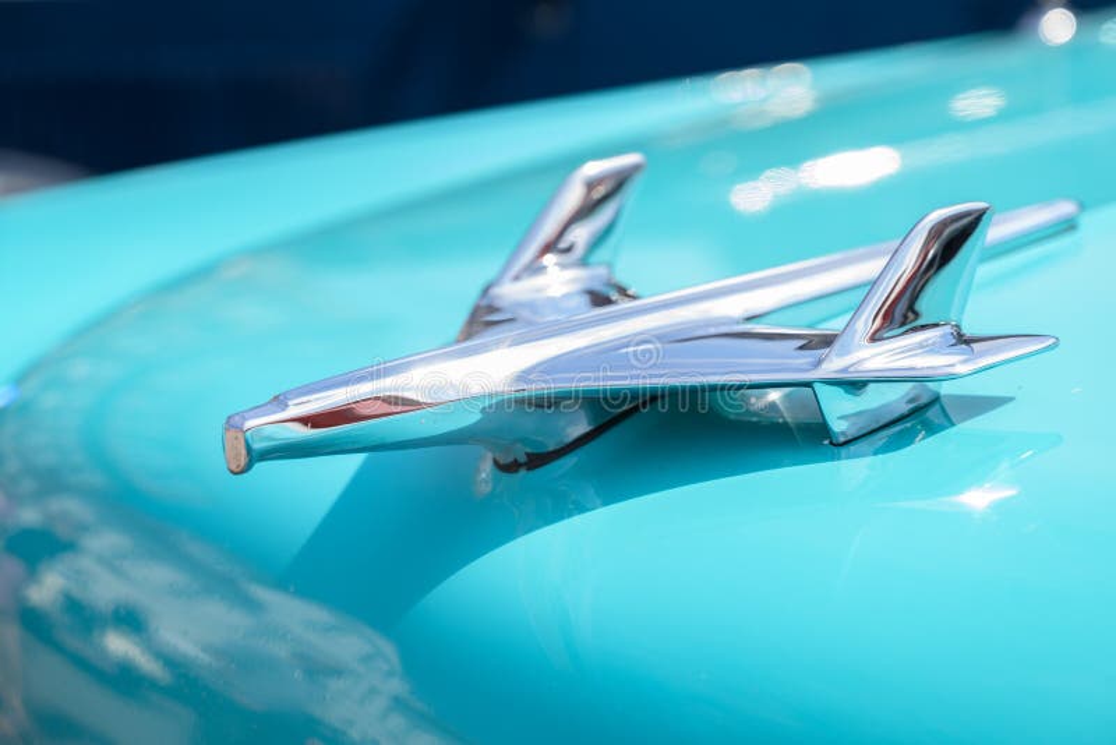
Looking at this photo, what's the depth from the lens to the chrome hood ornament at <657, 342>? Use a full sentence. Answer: The chrome hood ornament at <657, 342> is at a depth of 0.82 m.
